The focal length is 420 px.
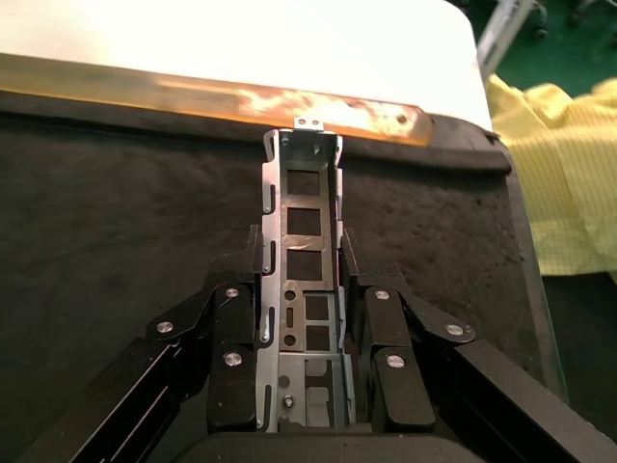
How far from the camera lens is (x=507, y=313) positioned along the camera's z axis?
0.951 feet

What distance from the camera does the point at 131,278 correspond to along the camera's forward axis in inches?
10.29

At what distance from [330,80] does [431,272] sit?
217mm

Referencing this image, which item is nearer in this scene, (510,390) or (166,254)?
(510,390)

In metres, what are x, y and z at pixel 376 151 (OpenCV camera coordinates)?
(0.054, -0.063, 0.341)

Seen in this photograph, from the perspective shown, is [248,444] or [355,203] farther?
[355,203]

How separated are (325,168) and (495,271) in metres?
0.196

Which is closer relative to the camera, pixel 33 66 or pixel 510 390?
pixel 510 390

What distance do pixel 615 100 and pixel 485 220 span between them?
0.292 meters

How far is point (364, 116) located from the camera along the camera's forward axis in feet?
1.198

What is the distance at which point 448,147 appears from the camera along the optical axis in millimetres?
364

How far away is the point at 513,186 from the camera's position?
0.348 metres

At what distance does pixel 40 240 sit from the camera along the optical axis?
265 millimetres

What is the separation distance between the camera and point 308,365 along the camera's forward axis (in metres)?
0.125

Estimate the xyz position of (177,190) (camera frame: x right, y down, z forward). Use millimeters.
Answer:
(-95, -30, 300)

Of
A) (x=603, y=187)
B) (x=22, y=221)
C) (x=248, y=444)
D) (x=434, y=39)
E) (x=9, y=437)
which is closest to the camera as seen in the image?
(x=248, y=444)

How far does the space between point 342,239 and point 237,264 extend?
0.121 feet

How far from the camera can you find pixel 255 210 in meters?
0.301

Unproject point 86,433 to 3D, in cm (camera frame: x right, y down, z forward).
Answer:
(-3.7, 3.4, 6.7)

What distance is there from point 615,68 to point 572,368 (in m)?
2.191

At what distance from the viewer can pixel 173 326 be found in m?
0.096

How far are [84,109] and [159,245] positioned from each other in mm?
141

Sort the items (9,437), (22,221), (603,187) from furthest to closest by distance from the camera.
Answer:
(603,187) > (22,221) > (9,437)
